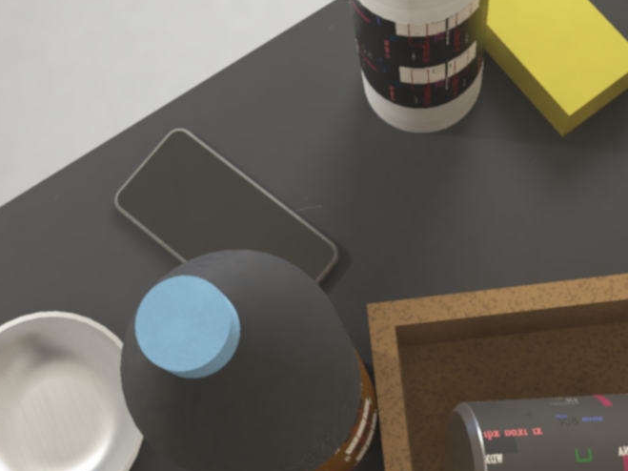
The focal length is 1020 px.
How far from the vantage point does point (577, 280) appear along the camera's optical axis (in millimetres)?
541

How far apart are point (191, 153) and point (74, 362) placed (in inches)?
5.95

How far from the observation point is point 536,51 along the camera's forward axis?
2.039 feet

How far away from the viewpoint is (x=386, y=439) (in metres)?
0.531

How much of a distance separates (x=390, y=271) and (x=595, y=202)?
133 millimetres

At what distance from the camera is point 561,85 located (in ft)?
2.014

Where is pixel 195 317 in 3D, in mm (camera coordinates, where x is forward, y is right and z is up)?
(316, -37, -25)

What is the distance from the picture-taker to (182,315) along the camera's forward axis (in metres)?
0.317

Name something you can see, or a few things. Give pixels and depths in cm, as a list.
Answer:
- bowl [40, 419]: 62.9 cm
- can [566, 460]: 50.5 cm
- block [554, 40]: 62.2 cm
- phone [216, 209]: 64.7 cm

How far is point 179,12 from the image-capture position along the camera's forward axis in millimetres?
1474

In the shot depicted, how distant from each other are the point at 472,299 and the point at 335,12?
24.0 centimetres

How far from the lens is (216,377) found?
0.332 meters

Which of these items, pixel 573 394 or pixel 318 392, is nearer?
pixel 318 392

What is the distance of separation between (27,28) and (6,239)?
35.85 inches

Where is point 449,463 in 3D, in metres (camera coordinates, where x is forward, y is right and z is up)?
(0.557, 0.074, -0.125)

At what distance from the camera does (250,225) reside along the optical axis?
642 millimetres

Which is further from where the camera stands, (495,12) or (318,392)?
(495,12)

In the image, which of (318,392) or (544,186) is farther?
(544,186)
